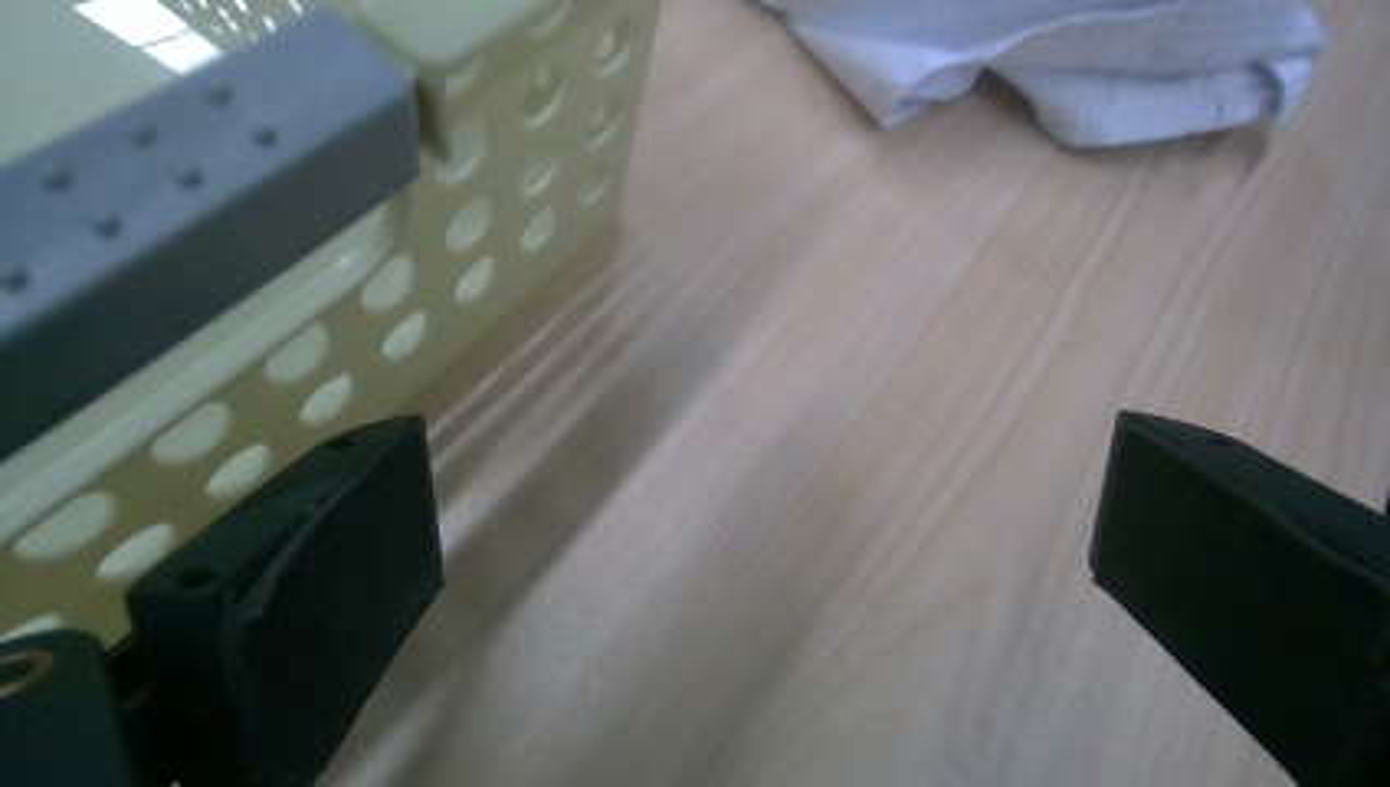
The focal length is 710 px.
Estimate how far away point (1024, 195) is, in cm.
18.5
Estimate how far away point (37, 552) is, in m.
0.077
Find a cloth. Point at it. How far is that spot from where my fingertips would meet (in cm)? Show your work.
Where the fingertips would meet: pixel (759, 434), depth ≈ 11.2 cm
Cloth: pixel (1132, 70), depth ≈ 18.5 cm
Ahead = object depth - fingertip depth = 18.5 - 11.2 = 7.3 cm
Right of the fingertips ≈ 10.5 cm
Down from the fingertips ≈ -9.1 cm
Straight-line distance = √(ahead² + right² + down²) = √(7.3² + 10.5² + (-9.1)²) = 15.7 cm
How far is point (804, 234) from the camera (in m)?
0.165
